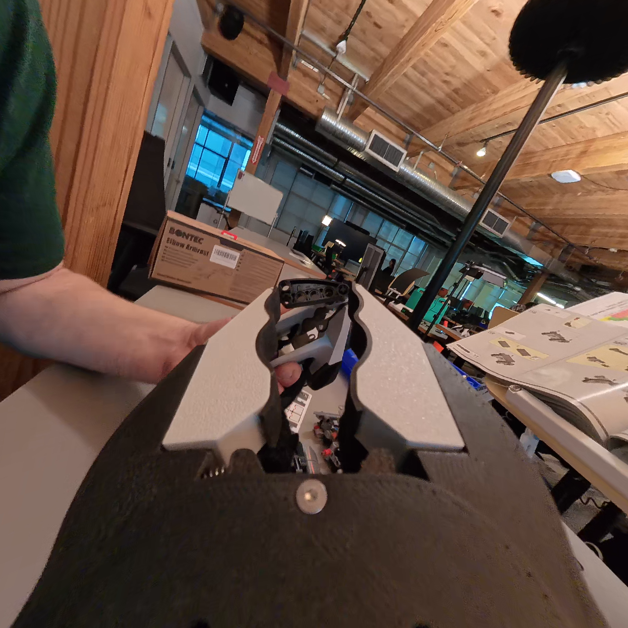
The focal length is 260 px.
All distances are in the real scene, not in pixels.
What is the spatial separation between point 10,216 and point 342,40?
185.76 inches

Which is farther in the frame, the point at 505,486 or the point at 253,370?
the point at 253,370

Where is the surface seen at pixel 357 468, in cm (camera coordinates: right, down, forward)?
(4.8, 17.0, 29.0)

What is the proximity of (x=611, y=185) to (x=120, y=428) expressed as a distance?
5836mm

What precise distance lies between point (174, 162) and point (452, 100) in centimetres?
471.4

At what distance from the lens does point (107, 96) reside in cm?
42.4

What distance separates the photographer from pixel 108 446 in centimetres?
6.1

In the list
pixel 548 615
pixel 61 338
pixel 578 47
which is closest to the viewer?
pixel 548 615

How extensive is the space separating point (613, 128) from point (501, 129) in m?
1.105

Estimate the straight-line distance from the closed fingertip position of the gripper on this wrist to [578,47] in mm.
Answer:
1356

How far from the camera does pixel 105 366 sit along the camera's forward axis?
28.3 centimetres

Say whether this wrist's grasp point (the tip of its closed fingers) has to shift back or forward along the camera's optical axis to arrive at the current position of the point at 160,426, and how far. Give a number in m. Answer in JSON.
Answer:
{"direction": "back", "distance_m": 0.087}

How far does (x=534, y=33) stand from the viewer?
2.836 ft

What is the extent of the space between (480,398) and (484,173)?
5944mm

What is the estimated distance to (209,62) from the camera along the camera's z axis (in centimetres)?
442.8

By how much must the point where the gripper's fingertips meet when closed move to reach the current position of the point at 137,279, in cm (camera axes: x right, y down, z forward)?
(-69.2, -12.2, 88.3)

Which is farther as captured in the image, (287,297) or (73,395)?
(73,395)

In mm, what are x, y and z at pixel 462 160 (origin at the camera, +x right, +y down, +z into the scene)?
(2547, -2637, 4515)

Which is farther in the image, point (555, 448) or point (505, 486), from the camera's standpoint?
point (555, 448)

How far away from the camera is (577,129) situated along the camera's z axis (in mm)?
3164

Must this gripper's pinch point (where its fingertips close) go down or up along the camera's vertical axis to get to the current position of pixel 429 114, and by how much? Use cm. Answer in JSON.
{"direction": "up", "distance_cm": 300.9}

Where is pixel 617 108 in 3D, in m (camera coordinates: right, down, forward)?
(3.114, -2.113, 2.704)

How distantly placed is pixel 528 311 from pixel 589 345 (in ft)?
0.409

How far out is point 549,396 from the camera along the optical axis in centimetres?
28.8

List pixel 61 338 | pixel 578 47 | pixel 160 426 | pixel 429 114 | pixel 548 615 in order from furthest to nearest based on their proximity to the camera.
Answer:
pixel 429 114 → pixel 578 47 → pixel 61 338 → pixel 160 426 → pixel 548 615

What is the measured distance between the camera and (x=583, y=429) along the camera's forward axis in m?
0.263

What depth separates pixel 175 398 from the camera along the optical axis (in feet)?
0.238
